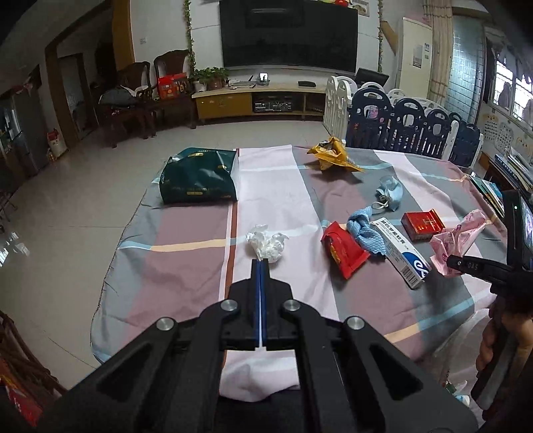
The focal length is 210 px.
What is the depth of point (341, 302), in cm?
23.4
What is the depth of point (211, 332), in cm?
6.2
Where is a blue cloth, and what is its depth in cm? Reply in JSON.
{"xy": [364, 229], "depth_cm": 29.3}
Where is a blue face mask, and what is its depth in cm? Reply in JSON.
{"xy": [389, 193], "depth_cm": 35.1}
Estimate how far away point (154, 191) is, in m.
0.417
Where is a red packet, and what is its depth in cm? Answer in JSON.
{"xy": [344, 247], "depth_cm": 25.7}
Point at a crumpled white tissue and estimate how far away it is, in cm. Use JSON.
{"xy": [266, 244], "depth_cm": 28.0}
